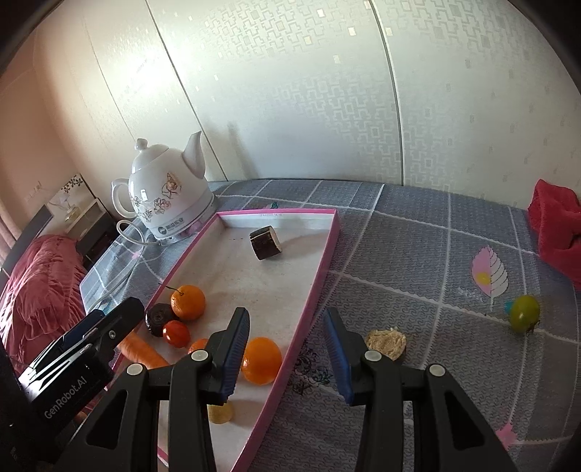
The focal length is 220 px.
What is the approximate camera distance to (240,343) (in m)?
0.093

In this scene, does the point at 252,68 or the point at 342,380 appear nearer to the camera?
the point at 342,380

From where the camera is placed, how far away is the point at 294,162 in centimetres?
37.5

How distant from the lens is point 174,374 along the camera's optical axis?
6.2cm

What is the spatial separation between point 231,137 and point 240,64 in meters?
0.160

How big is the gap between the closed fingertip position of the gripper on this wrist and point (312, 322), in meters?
0.073

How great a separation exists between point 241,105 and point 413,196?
32.0 cm

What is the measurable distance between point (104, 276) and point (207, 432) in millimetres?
518

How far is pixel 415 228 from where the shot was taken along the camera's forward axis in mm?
228

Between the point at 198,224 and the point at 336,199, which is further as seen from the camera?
the point at 198,224

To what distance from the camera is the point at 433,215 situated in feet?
0.760

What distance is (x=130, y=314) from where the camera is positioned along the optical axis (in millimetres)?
119

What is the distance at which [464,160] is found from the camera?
0.209 metres

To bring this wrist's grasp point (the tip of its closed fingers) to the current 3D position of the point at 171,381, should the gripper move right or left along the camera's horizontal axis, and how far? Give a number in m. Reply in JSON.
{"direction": "left", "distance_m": 0.039}

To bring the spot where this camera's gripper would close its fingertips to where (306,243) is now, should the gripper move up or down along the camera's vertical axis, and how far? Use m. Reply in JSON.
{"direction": "up", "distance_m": 0.048}

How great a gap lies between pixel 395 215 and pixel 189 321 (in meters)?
0.279

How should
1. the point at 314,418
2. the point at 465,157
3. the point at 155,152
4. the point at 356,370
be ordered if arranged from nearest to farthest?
the point at 356,370 < the point at 314,418 < the point at 465,157 < the point at 155,152

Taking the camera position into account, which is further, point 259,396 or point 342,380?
point 259,396

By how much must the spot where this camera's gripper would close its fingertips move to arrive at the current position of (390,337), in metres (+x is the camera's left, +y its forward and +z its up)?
(-0.074, 0.010, -0.024)

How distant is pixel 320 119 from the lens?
28.8cm

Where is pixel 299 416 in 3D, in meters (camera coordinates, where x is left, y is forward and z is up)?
(-0.010, 0.138, -0.124)

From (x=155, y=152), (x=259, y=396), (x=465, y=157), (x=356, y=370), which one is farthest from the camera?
(x=155, y=152)

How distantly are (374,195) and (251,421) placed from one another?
0.303 metres

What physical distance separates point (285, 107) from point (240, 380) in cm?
36.6

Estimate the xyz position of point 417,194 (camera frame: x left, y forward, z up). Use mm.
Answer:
(-183, 266, 83)

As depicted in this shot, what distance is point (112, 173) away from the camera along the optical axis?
0.922 m

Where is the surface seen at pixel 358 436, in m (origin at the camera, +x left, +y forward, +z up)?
(-0.052, 0.113, -0.131)
